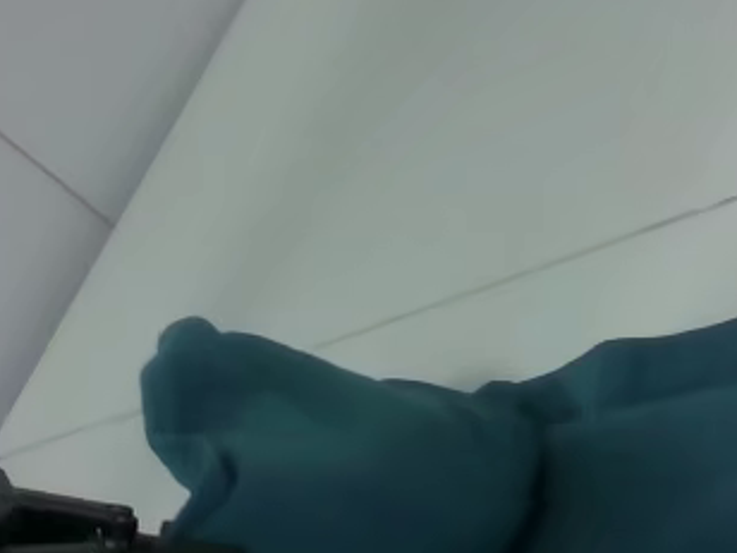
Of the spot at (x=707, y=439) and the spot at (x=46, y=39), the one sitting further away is the spot at (x=46, y=39).
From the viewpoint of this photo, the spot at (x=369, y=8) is 90.5cm away.
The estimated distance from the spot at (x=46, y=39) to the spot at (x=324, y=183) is 35.4cm.
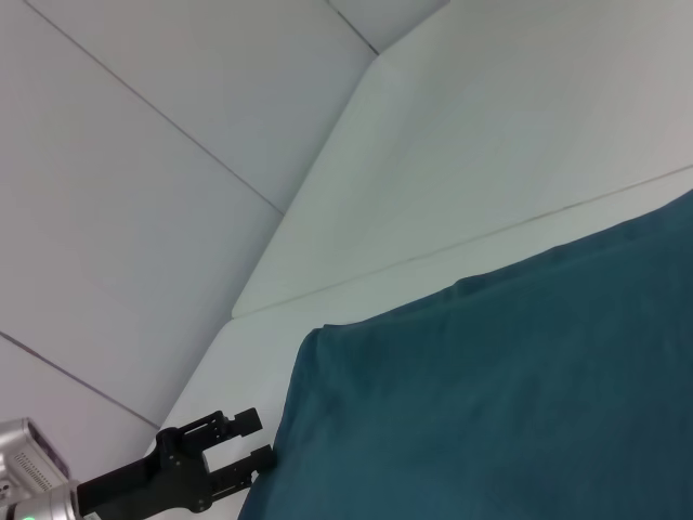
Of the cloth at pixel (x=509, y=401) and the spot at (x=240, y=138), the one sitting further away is the spot at (x=240, y=138).
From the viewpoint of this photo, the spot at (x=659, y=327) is 35.6cm away.
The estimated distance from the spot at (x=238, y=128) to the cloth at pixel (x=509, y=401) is 74.8cm.
